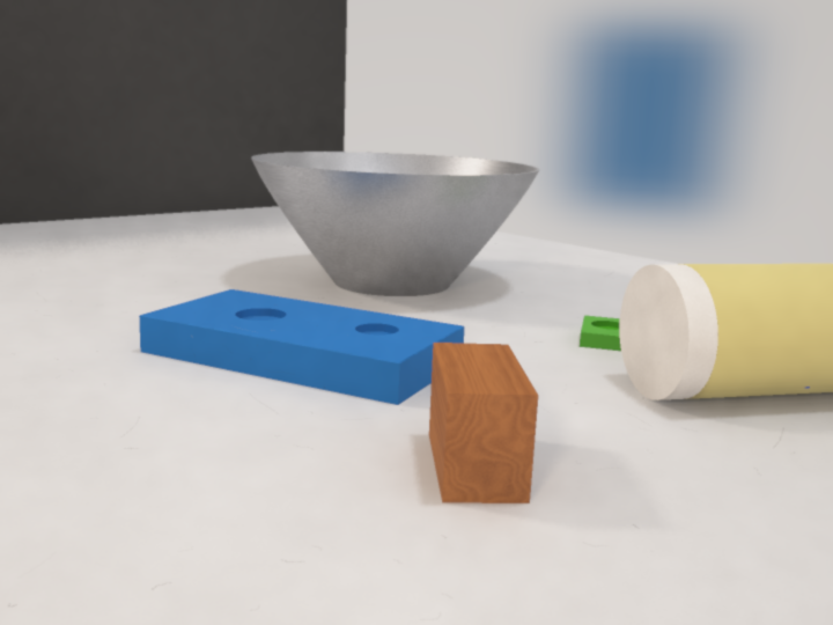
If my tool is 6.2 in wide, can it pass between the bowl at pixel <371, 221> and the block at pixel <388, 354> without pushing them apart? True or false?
False
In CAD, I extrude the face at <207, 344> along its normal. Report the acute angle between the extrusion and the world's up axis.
Approximately 90°
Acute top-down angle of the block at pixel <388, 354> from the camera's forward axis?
Approximately 65°
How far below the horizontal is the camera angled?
Approximately 14°
